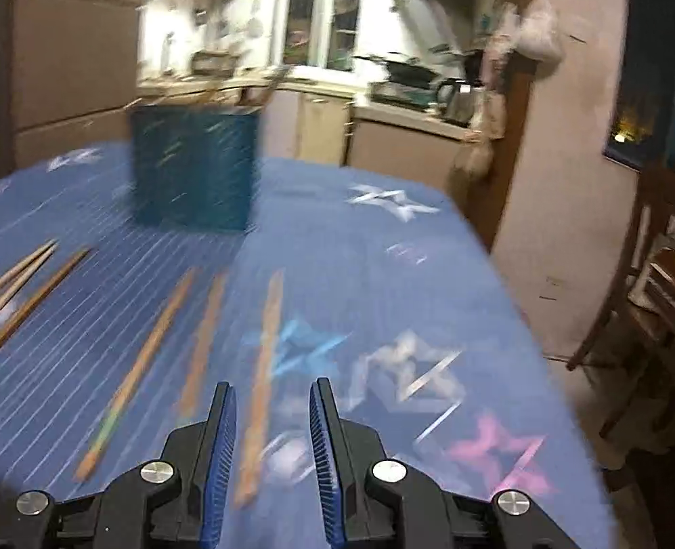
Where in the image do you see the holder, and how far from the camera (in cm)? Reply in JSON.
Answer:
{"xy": [193, 167], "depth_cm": 40.7}

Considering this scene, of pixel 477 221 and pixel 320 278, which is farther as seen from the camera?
pixel 477 221

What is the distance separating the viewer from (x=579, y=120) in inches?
49.15

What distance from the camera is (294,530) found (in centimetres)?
16.9

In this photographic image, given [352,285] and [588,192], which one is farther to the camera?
[588,192]

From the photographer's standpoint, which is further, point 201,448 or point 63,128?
point 63,128

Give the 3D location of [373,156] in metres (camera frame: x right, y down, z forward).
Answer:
(0.154, -0.476, 1.645)

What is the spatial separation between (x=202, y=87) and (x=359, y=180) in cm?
162.7

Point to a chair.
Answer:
(631,255)

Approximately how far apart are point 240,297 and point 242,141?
0.557 ft

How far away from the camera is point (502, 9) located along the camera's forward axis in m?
1.44

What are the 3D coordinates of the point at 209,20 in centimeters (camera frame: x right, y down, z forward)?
(-97.2, -211.6, 287.2)

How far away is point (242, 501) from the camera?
0.17 metres

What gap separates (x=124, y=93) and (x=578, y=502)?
1.41m

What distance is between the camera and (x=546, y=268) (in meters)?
1.51

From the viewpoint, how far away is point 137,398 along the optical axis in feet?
0.72

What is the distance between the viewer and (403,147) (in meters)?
1.62

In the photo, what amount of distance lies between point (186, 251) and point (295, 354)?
0.606ft

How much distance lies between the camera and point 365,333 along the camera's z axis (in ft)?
1.08
